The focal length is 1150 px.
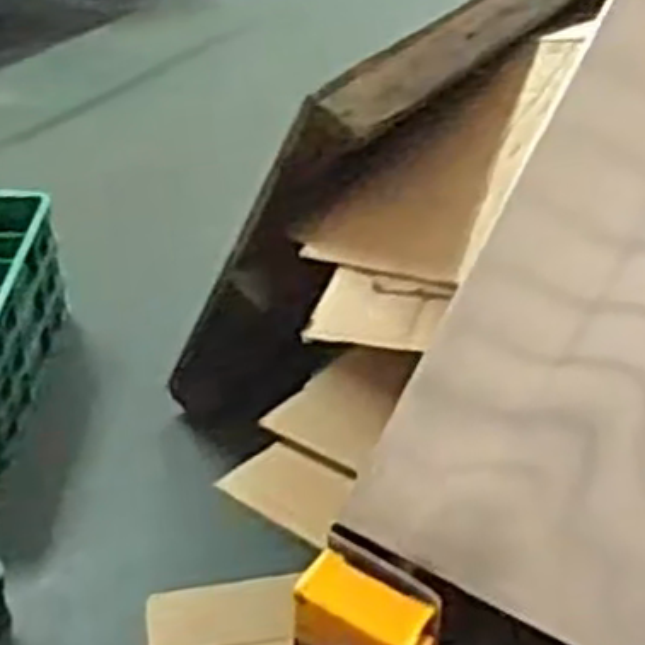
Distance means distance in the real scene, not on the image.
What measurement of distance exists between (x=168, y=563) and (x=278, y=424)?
30.8cm

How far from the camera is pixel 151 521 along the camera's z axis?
1865mm

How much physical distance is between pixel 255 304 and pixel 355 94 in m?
0.418

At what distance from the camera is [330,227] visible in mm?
1722

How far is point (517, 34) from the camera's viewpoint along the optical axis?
1777 mm

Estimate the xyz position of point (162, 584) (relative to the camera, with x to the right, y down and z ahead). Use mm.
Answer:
(-242, 395, 1789)

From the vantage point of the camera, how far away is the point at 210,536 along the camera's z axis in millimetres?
1831

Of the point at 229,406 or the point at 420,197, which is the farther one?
the point at 229,406

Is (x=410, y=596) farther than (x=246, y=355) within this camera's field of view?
No

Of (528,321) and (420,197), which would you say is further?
(528,321)

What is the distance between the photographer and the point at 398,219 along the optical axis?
1.679 metres

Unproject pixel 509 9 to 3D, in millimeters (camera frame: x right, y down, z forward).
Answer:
(308, -517, 1863)

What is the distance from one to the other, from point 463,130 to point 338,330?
0.395 m

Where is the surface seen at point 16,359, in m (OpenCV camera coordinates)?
(-0.554, 0.064, 2.106)

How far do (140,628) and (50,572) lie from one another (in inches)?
8.30

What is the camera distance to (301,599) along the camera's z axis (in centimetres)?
62.2

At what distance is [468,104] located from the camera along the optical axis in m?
1.785

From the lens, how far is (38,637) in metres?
1.760

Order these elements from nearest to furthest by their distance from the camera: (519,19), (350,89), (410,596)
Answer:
(410,596) → (350,89) → (519,19)

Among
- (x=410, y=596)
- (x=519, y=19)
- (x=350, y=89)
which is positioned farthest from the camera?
(x=519, y=19)

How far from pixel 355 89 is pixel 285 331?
43.7cm

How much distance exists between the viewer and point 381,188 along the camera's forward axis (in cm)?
176.5

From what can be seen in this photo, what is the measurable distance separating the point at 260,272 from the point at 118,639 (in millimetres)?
594
